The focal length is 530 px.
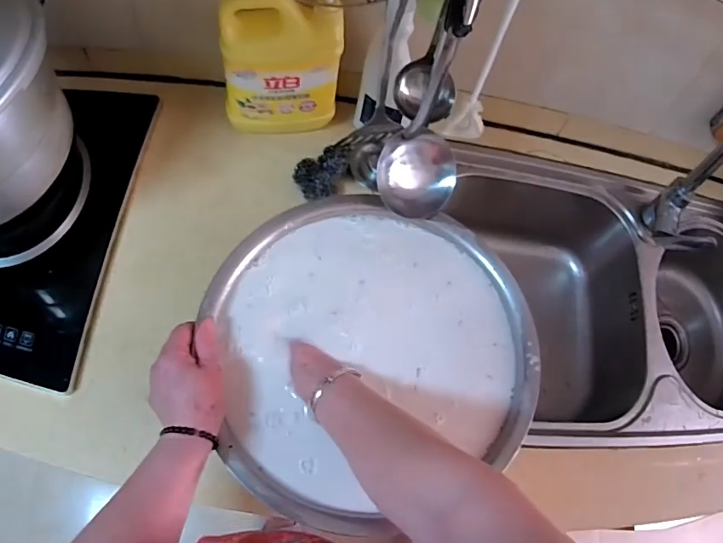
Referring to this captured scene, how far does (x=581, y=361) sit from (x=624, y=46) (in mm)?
499

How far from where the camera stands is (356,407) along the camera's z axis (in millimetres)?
427

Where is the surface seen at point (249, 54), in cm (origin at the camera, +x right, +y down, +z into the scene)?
(-12.5, -25.1, 56.4)

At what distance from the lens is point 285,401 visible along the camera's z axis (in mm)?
482

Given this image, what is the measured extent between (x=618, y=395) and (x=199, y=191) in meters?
0.658

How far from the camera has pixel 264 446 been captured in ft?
1.537

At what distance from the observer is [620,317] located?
2.467 ft

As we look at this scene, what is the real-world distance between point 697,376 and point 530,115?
58.3cm

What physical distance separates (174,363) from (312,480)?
0.167 meters

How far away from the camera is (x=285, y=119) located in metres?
0.672

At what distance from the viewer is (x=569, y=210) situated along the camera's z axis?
82.1 centimetres

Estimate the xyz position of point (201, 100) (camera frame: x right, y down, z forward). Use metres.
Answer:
(-0.228, -0.247, 0.707)

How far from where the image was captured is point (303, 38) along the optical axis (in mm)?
558

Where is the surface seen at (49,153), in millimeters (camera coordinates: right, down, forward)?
(-334, -126, 486)

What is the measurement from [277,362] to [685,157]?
2.524ft

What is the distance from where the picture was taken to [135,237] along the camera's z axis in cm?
62.3

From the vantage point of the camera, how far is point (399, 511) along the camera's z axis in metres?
0.364
